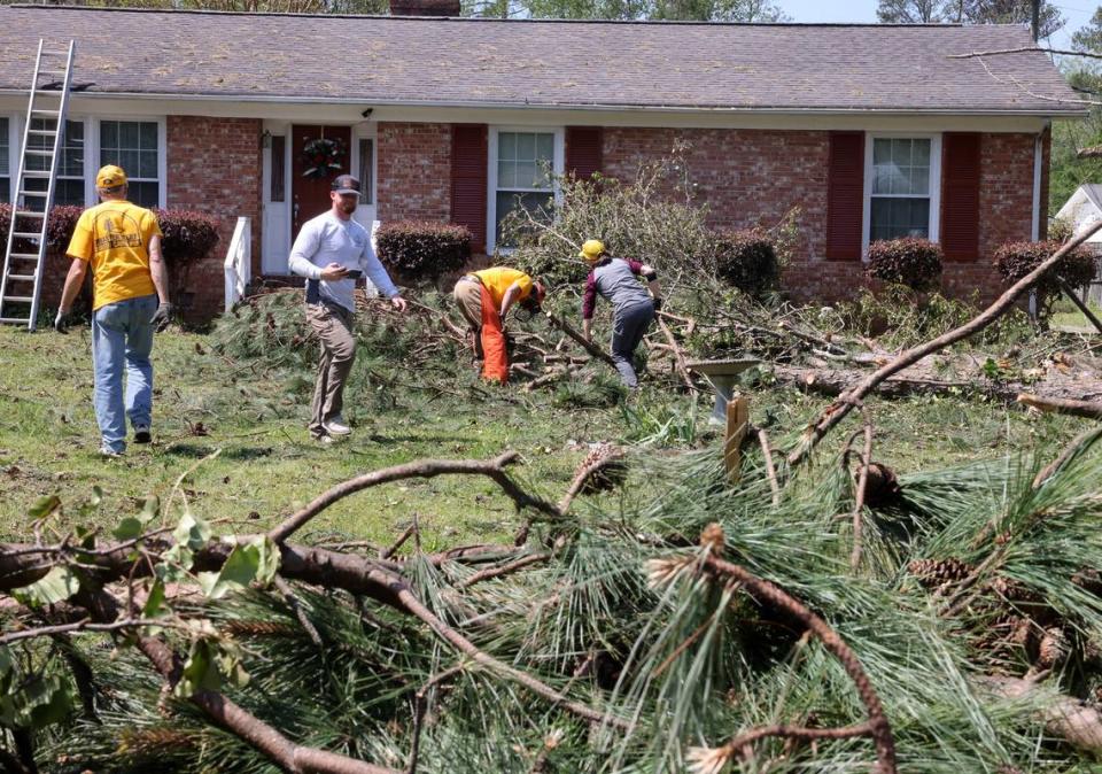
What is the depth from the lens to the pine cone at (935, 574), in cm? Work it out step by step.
Edge pixels: (909, 573), (971, 569)
True span across the line of sight: about 15.8 cm
Span in the image = sqrt((971 - 909)^2 + (573 - 569)^2) = 62 px
Focal length: about 1340 px
Depth = focal length * true span / span in the image = 1340 * 15.8 / 62 = 341.5 cm
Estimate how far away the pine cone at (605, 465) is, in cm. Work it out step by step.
Edge pixels: (600, 442), (600, 493)
True span across the line of sight: about 13.4 cm
Span in the image = 493 - 442 = 51 px
Depth = focal length * true span / span in the image = 1340 * 13.4 / 51 = 352.1 cm
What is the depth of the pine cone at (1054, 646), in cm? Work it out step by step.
Edge pixels: (1052, 627), (1052, 669)
True span across the line of sight: about 10.3 cm
Span in the image = 669 - 627 = 42 px
Depth = focal length * true span / span in the image = 1340 * 10.3 / 42 = 328.6 cm
